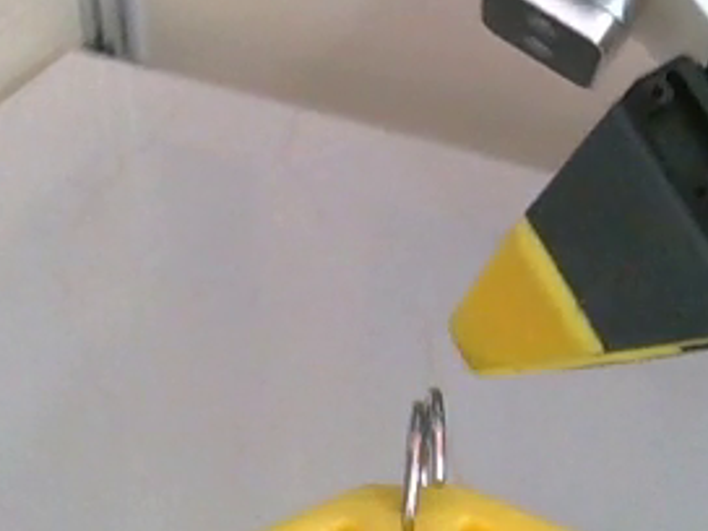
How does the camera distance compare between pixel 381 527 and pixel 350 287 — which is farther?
pixel 350 287

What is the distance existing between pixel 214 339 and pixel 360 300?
0.088 metres

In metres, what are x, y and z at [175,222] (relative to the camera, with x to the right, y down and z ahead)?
(-0.113, -0.028, 0.658)

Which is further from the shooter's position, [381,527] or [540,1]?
[540,1]

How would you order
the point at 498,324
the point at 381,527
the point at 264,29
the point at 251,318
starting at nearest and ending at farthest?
1. the point at 381,527
2. the point at 498,324
3. the point at 251,318
4. the point at 264,29

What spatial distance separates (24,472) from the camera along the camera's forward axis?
0.512 meters

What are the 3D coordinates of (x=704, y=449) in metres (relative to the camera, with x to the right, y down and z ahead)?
(0.180, 0.094, 0.529)

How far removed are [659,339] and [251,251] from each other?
0.432 meters

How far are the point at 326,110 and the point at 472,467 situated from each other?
1.308 ft

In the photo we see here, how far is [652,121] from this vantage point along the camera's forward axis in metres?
0.237

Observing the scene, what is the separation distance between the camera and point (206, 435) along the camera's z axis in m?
0.532

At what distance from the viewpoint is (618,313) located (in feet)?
0.752

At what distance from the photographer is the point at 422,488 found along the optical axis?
90mm

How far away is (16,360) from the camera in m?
0.567

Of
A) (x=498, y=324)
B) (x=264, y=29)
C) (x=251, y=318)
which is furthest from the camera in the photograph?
(x=264, y=29)

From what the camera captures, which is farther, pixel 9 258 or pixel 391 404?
pixel 9 258

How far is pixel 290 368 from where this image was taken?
0.566m

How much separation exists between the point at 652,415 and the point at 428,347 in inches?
4.94

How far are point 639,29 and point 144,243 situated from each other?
420 mm

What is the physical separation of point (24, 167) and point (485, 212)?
310 mm

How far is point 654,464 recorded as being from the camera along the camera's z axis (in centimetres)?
52.1

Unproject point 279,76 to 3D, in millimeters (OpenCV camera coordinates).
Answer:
(-61, -155, 835)

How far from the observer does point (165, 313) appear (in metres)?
0.595
